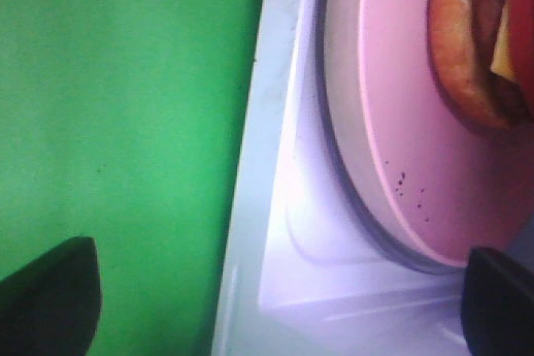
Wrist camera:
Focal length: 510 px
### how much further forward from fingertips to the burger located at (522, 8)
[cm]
13.2 cm.

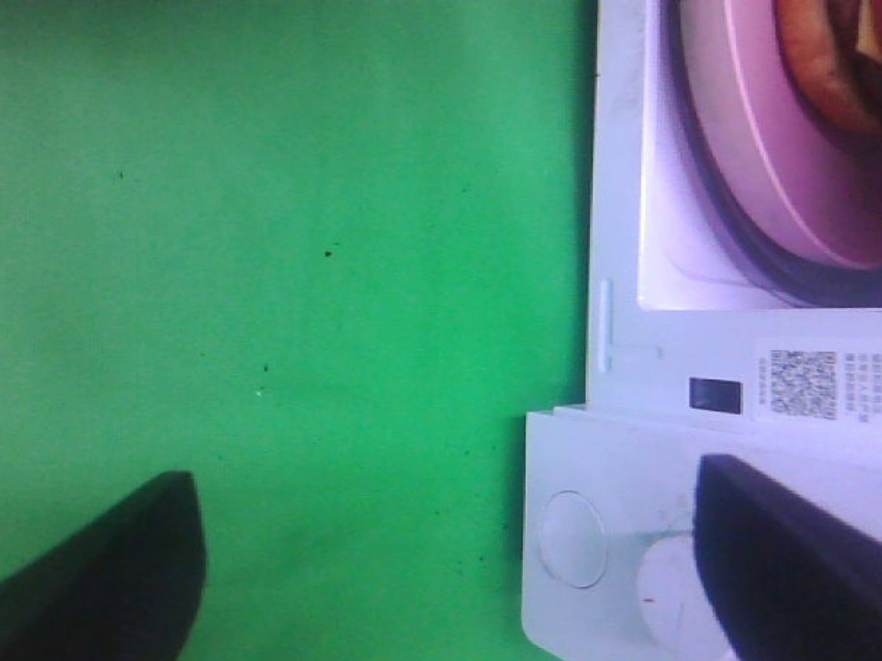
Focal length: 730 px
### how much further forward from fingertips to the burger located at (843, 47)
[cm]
24.7 cm.

